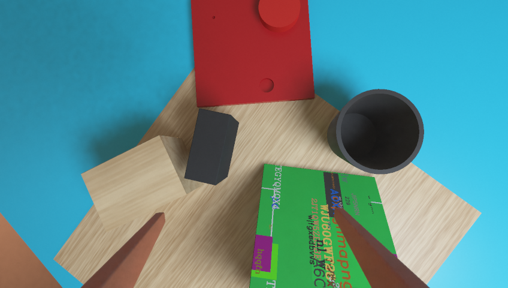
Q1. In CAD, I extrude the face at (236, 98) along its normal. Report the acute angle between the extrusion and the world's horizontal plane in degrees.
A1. 90 deg

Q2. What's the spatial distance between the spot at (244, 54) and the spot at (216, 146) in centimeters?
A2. 13.5 cm

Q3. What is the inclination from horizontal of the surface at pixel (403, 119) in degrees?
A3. 83 deg

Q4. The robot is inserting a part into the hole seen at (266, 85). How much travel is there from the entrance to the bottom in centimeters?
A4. 0.5 cm

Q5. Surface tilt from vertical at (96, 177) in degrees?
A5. 90 deg

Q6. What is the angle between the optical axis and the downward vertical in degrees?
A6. 3 deg

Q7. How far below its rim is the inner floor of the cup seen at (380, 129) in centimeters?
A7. 6.6 cm

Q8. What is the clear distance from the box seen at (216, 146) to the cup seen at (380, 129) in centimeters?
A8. 10.5 cm

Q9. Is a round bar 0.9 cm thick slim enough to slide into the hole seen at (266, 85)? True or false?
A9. True

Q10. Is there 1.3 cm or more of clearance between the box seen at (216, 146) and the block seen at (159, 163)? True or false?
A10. False

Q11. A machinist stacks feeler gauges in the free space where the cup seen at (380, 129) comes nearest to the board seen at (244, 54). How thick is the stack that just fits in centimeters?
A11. 3.4 cm

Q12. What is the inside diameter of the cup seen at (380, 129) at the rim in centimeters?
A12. 7.4 cm

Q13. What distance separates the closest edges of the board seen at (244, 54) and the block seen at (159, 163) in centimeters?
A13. 4.6 cm

